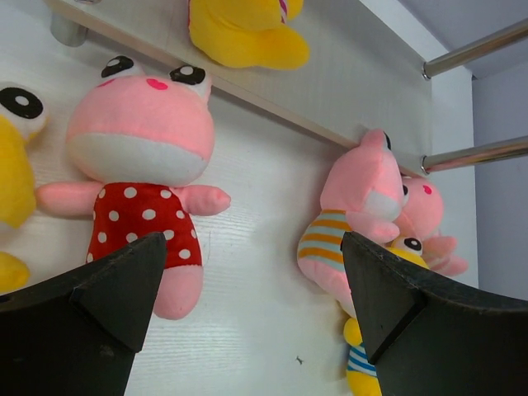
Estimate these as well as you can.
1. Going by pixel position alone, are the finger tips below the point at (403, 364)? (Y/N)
N.
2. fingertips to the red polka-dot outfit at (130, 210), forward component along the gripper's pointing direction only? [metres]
0.052 metres more.
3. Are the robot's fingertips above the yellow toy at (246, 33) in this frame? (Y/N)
N.
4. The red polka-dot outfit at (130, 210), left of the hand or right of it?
Going by the photo, left.
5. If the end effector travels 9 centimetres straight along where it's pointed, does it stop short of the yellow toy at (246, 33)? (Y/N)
Y.
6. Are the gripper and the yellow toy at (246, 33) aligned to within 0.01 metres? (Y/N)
N.
